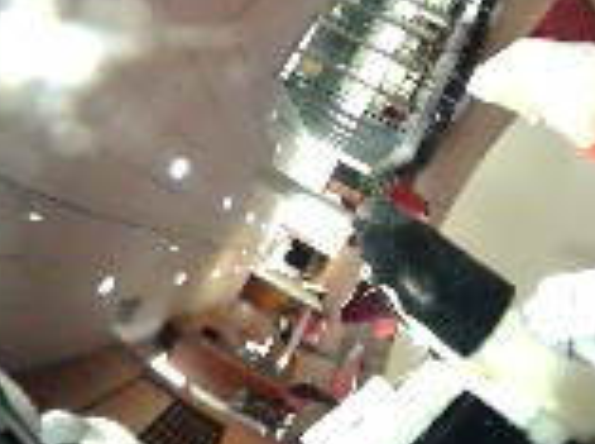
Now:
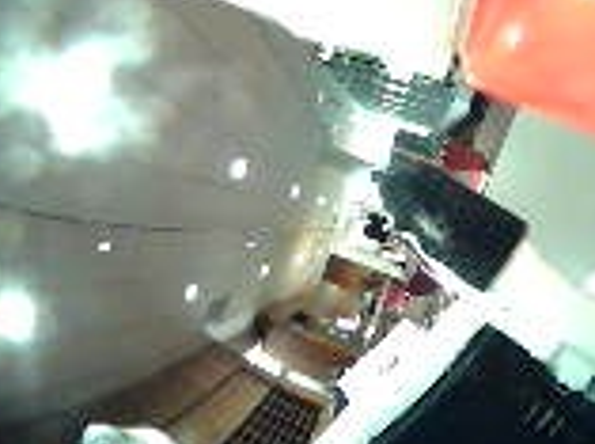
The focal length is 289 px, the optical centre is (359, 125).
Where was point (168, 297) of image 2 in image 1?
[82, 287]
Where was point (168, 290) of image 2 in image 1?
[84, 279]
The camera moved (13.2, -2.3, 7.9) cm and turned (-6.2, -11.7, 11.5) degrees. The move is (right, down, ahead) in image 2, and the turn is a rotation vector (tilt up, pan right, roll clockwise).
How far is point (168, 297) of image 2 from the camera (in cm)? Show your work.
Match in image 1: (82, 287)
Lens distortion: too large to triangulate
Estimated depth ≈ 274.4 cm
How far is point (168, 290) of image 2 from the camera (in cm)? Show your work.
Match in image 1: (84, 279)
Lens distortion: too large to triangulate
Estimated depth ≈ 274.4 cm
